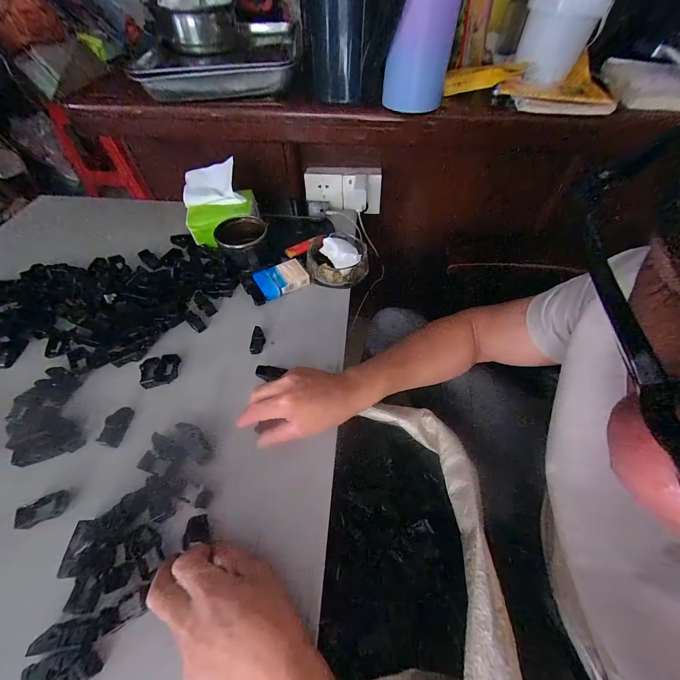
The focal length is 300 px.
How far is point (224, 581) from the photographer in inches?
10.13

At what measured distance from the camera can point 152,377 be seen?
0.43 meters

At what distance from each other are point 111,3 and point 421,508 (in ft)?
9.84

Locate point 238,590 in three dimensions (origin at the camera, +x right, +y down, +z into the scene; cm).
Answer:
(-8.7, 21.4, 25.4)

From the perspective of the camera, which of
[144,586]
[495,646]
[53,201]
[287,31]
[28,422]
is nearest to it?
[495,646]

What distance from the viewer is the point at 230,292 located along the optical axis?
54.1 centimetres

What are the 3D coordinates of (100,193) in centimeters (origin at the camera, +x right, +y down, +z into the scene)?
(-140.3, -85.7, 173.9)

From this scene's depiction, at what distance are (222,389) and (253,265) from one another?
0.834ft

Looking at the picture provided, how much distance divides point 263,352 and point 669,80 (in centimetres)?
82.3

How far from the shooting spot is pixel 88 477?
360 mm

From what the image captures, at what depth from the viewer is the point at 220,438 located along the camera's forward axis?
0.38 m

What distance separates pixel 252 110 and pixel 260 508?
638 mm

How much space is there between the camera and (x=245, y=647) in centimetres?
23.6

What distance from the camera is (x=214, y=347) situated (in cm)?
47.5

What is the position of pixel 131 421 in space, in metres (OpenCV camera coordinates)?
(-0.276, 0.108, 0.394)

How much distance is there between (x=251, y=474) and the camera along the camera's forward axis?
1.207 feet

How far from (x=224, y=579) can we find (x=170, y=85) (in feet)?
2.33

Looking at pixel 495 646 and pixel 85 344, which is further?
pixel 85 344

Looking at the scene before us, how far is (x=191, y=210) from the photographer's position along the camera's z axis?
578 millimetres

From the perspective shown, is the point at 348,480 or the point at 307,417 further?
the point at 348,480

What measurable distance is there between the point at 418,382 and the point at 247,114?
1.829 feet

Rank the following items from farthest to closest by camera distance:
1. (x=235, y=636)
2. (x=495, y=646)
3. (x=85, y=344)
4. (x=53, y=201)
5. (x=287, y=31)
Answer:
(x=287, y=31)
(x=53, y=201)
(x=85, y=344)
(x=495, y=646)
(x=235, y=636)

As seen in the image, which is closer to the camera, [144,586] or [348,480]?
[144,586]
